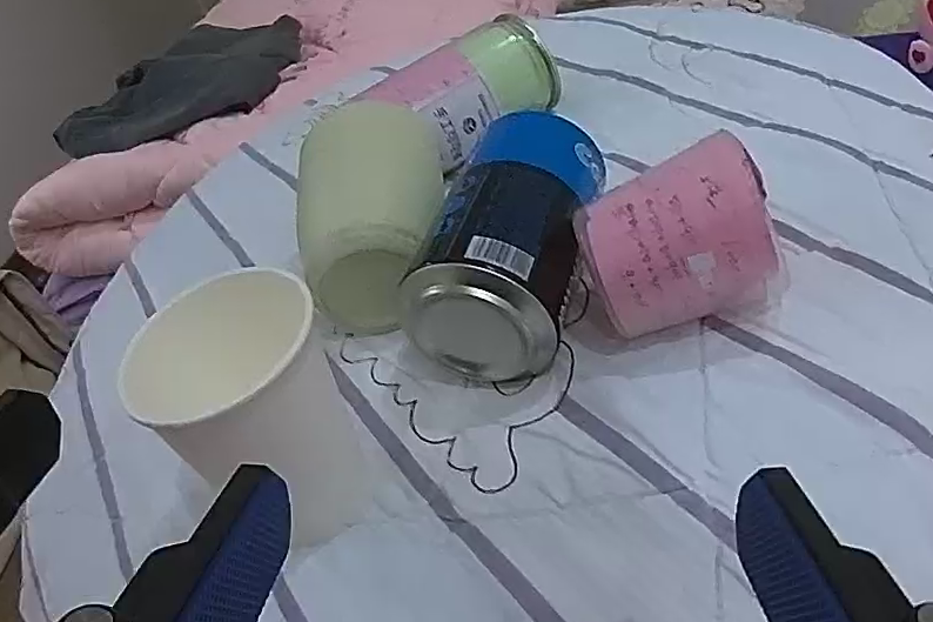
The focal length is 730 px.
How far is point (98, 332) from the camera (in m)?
0.424
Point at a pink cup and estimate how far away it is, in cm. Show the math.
Position in the image: (676, 246)
Endpoints: (591, 285), (765, 198)
Size in the image = √((765 − 591)² + (285 − 198)²) = 195 px
Physical size ≈ 6.9 cm
Distance = focal length × physical size / size in the image = 730 × 6.9 / 195 = 25.8 cm
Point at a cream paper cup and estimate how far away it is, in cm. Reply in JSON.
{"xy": [180, 368], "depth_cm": 24.3}
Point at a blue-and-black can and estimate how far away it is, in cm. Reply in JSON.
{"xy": [487, 288], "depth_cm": 25.9}
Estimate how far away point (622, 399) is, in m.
0.266
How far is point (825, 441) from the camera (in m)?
0.224
